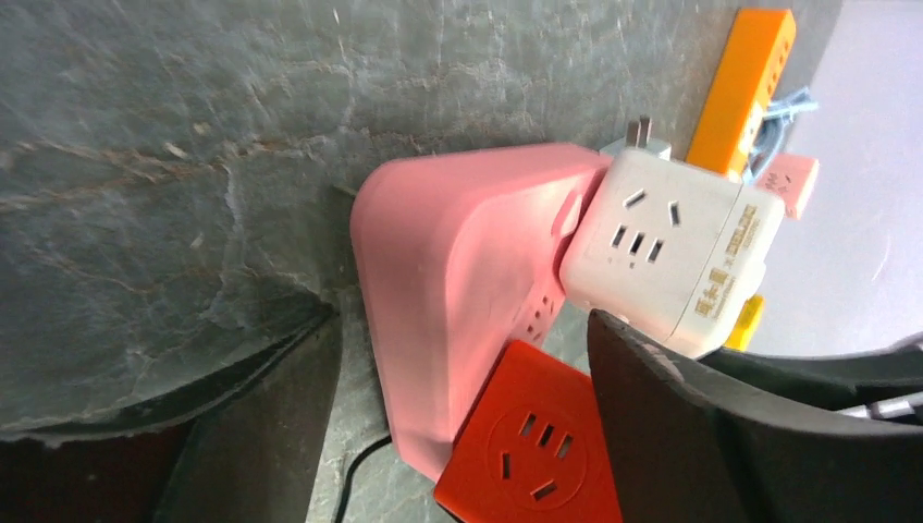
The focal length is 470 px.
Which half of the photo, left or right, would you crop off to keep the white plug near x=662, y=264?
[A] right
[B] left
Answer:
B
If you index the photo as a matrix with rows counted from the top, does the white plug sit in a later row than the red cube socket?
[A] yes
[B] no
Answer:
B
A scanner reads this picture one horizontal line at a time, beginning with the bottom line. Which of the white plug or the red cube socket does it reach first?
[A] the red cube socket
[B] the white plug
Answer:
A
